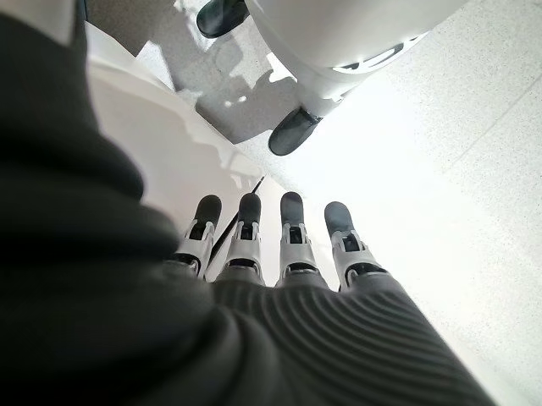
- the spot at [385, 187] distance to camera (m): 0.512
- the spot at [426, 116] distance to camera (m): 0.478
- the spot at [492, 81] distance to camera (m): 0.453
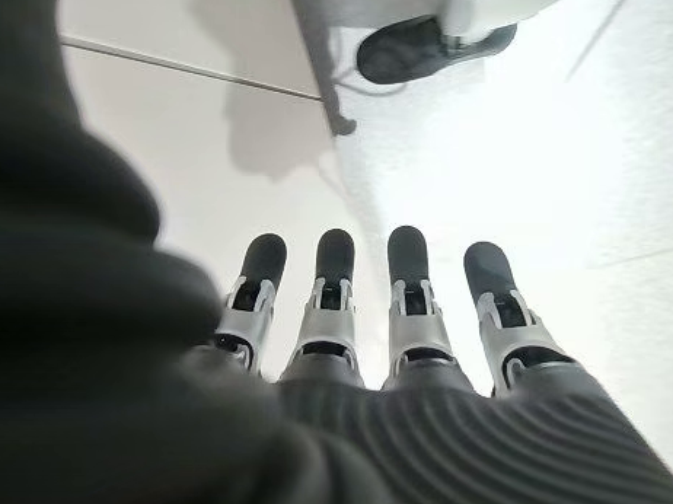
- the spot at [506, 92] distance to camera (m): 0.466
- the spot at [462, 345] distance to camera (m): 0.545
- the spot at [630, 24] distance to camera (m): 0.430
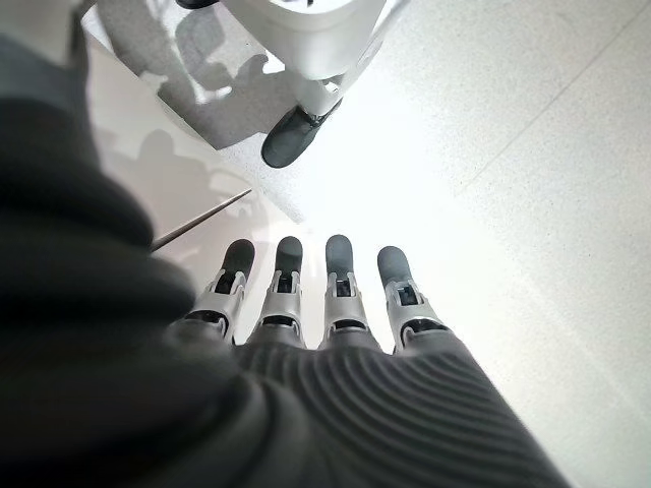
- the spot at [166, 43] distance to camera (m): 0.466
- the spot at [134, 50] distance to camera (m): 0.466
- the spot at [224, 139] distance to camera (m): 0.498
